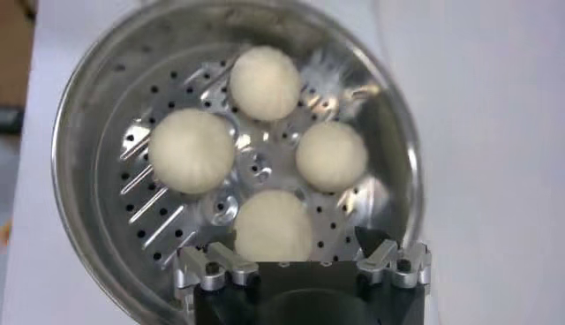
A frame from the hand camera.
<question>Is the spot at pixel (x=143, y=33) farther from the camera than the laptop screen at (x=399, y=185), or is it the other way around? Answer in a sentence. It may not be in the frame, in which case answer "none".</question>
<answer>none</answer>
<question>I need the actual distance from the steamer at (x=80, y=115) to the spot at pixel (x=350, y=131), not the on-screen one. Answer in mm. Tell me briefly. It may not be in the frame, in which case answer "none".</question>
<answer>226 mm</answer>
